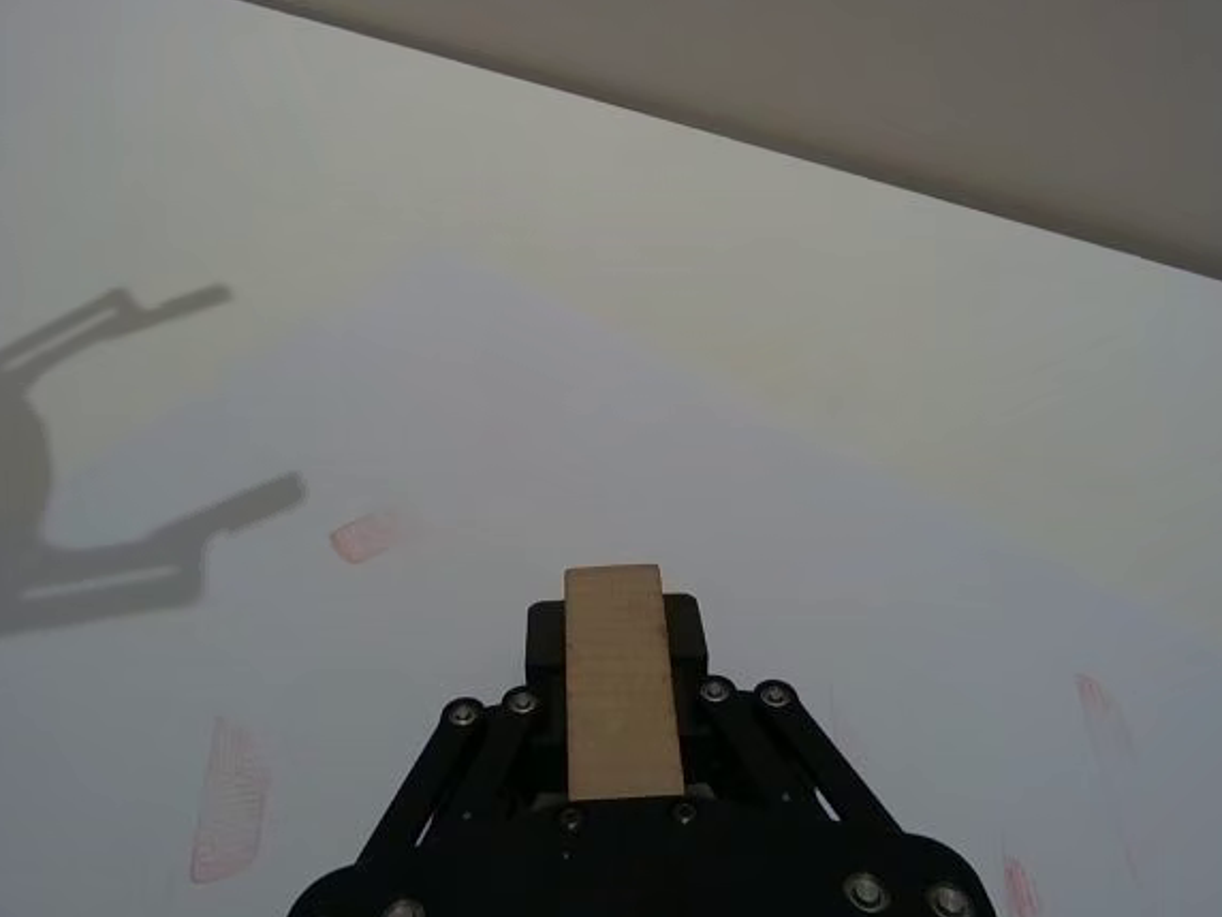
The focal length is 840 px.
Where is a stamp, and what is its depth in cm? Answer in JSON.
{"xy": [618, 678], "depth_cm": 15.0}
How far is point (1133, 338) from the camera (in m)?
0.238
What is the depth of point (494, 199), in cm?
29.3
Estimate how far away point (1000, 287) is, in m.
0.256
